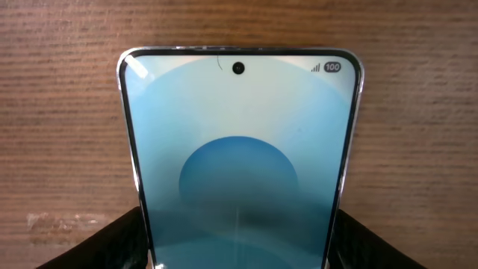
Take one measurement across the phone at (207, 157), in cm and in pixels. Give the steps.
Real span ≈ 7.3 cm
Endpoints: (131, 157), (346, 157)
Span in pixels = 346 - 131 = 215 px
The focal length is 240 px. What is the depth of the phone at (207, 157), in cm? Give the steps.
Depth = focal length · real span / span in pixels = 240 · 7.3 / 215 = 8.1 cm
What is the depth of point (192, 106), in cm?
7.6
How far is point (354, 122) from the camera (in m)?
0.079
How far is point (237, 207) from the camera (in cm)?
8.9
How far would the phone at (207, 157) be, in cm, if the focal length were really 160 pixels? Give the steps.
Depth = focal length · real span / span in pixels = 160 · 7.3 / 215 = 5.4 cm
